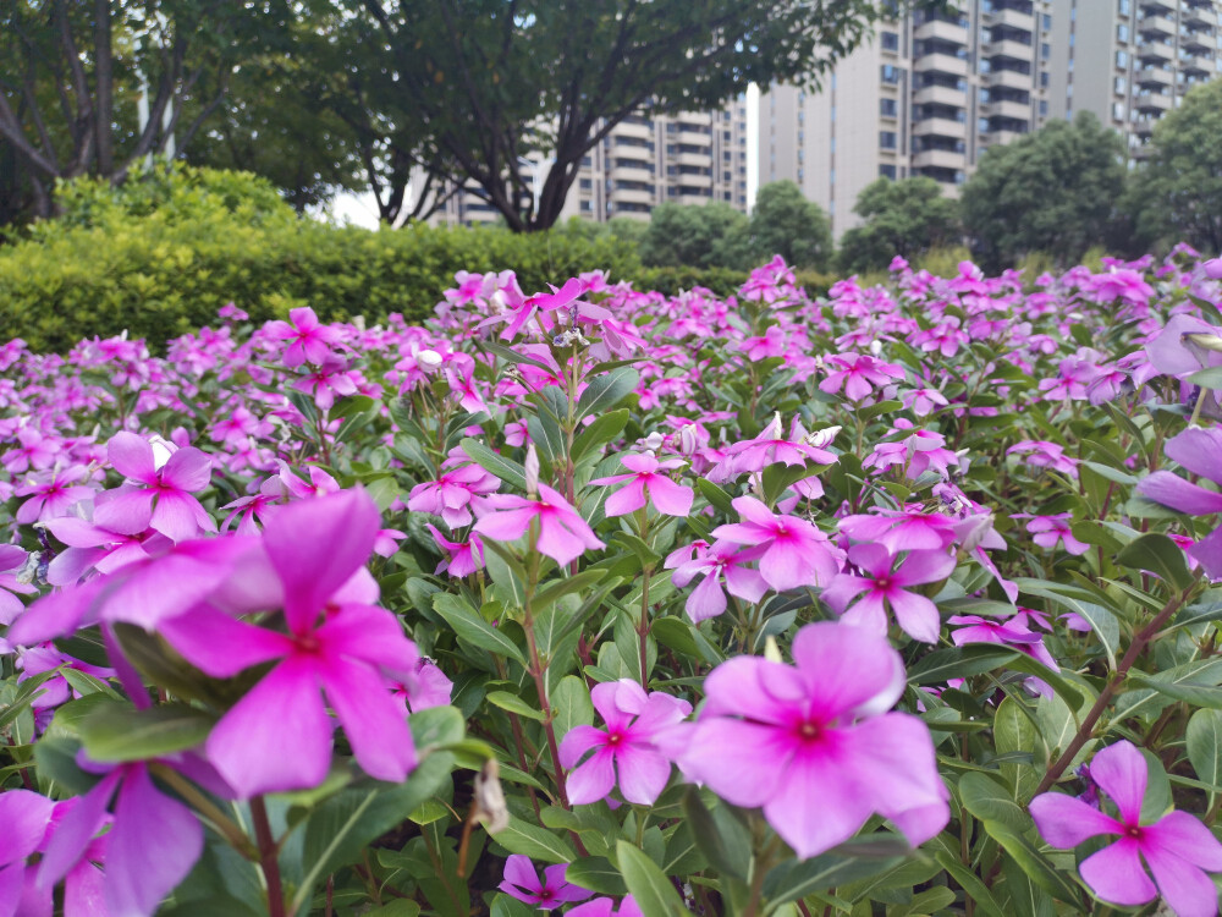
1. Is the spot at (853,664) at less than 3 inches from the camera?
no
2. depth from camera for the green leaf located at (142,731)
about 5.2 inches
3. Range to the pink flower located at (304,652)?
about 5.3 inches
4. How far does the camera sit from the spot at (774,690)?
about 5.3 inches
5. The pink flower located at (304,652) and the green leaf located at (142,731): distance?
about 1.1 inches
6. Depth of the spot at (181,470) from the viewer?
about 5.7 inches
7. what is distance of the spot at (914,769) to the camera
about 5.3 inches
